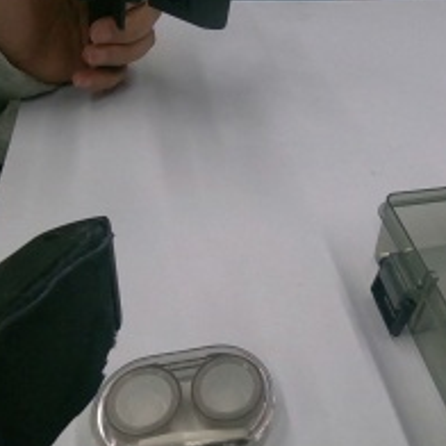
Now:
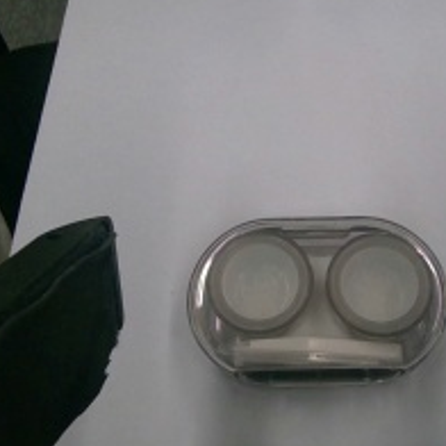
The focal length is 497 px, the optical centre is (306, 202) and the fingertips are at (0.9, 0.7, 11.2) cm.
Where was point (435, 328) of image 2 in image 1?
[267, 404]
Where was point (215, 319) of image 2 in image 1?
[112, 432]
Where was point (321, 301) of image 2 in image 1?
[188, 407]
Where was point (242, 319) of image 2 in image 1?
[132, 428]
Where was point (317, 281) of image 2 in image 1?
[184, 393]
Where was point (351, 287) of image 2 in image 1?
[208, 393]
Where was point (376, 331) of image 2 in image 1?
[228, 417]
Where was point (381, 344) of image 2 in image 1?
[232, 429]
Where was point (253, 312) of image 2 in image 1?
[140, 421]
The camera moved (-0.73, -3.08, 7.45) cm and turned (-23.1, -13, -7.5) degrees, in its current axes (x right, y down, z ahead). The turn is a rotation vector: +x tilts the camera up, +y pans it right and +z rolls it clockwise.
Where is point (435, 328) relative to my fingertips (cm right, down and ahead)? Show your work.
Same point in image 1: (267, 404)
Lens distortion: small
With the camera's turn undone = (267, 404) rotated by (23.1, 13, 7.5) degrees = (369, 195)
Disparity in y = 195 - 328 = -133 px
Pixels from centre = 195 - 202 = -7 px
Depth = (focal length * move down - pixels from centre * move ahead) / disparity = (497 * (-3.08) - (-7) * 7.45) / (-133) = (-1530.76 - (-52.15)) / (-133) = -1478.61 / (-133) = 11.1 cm
Right of the camera = (x - centre x) * depth / focal length = (435 - 306) * 11.1 / 497 = 2.9 cm
Down from the camera = (y - centre y) * depth / focal length = (328 - 202) * 11.1 / 497 = 2.8 cm
Offset = (right, down, depth) - fingertips = (2.9, 2.8, 11.1) - (0.9, 0.7, 11.2) = (2.0, 2.1, -0.1) cm
Between the fingers? no
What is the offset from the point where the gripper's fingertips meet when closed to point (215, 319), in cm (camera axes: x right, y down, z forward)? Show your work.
Same point in image 1: (112, 432)
Lens distortion: small
With the camera's turn undone = (112, 432) rotated by (23.1, 13, 7.5) degrees = (233, 194)
Disparity in y = 194 - 319 = -125 px
Pixels from centre = 194 - 202 = -8 px
Depth = (focal length * move down - pixels from centre * move ahead) / disparity = (497 * (-3.08) - (-8) * 7.45) / (-125) = (-1530.76 - (-59.6)) / (-125) = -1471.16 / (-125) = 11.8 cm
Right of the camera = (x - centre x) * depth / focal length = (215 - 306) * 11.8 / 497 = -2.2 cm
Down from the camera = (y - centre y) * depth / focal length = (319 - 202) * 11.8 / 497 = 2.8 cm
Offset = (right, down, depth) - fingertips = (-2.2, 2.8, 11.8) - (0.9, 0.7, 11.2) = (-3.1, 2.1, 0.6) cm
Between the fingers? no
